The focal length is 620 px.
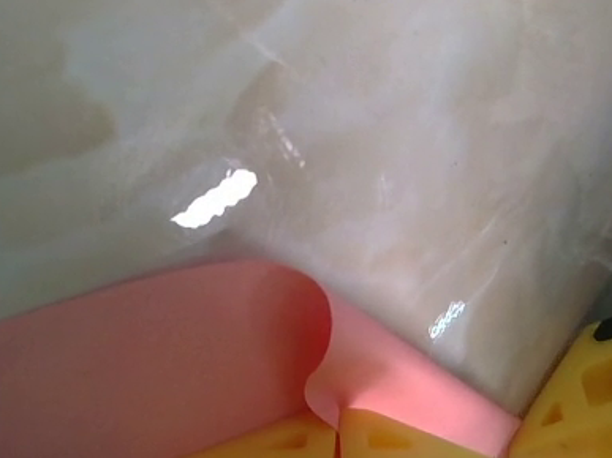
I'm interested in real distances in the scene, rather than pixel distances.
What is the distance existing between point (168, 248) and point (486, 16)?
0.053 m

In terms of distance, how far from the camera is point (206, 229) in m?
0.065

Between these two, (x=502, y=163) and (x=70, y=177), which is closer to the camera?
(x=70, y=177)

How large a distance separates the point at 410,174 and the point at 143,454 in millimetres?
48

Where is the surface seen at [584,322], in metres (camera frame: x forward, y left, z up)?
(0.163, -0.074, -0.025)

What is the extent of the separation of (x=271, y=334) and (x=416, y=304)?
32 mm

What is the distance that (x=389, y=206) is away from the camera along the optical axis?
0.278 feet

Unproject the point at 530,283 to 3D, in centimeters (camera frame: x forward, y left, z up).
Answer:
(12.8, -4.7, -1.1)

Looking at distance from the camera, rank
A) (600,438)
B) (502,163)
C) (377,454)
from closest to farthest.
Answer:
(377,454) → (502,163) → (600,438)

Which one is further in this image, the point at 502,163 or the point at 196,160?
the point at 502,163

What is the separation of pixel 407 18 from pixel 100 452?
0.193 ft

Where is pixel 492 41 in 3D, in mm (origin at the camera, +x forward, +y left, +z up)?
(86, -26, 27)

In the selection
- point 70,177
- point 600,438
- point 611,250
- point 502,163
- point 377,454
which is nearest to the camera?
point 70,177

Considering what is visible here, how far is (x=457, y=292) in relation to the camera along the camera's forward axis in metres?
0.108

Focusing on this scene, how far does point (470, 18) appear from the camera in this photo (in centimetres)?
8.1

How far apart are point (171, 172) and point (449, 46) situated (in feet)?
0.138

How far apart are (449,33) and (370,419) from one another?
5.2 centimetres

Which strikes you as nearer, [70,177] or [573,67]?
[70,177]

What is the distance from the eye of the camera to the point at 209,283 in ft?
0.218

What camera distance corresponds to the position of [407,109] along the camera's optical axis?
0.260ft

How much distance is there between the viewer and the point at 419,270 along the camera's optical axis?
9.7cm

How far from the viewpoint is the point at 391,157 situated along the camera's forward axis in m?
0.081

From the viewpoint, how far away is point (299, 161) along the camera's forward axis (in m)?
0.070
